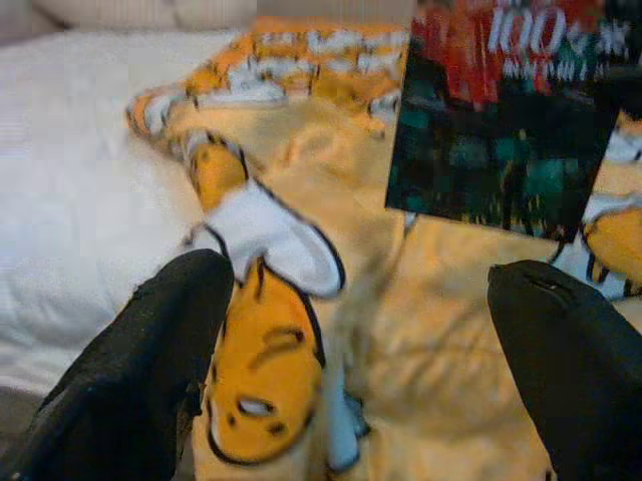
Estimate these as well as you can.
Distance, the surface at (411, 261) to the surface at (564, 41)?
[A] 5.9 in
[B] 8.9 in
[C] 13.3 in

B

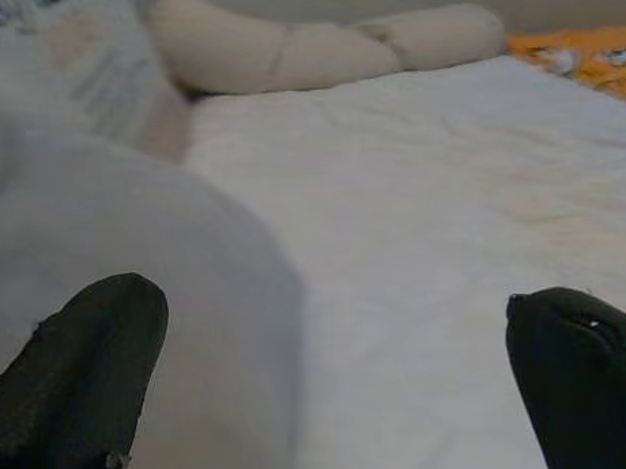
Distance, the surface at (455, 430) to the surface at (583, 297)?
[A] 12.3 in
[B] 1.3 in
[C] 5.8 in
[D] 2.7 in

A

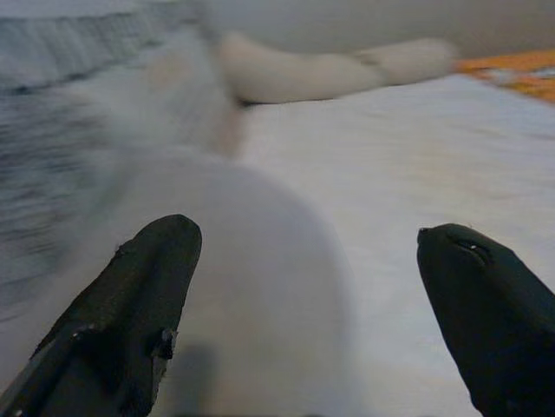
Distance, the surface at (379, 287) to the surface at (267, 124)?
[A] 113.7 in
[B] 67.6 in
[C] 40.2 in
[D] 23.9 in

D

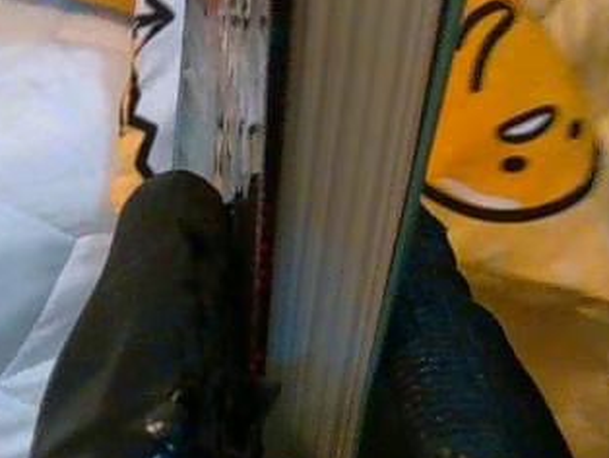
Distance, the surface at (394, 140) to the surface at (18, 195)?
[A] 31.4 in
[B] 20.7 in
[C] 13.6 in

C

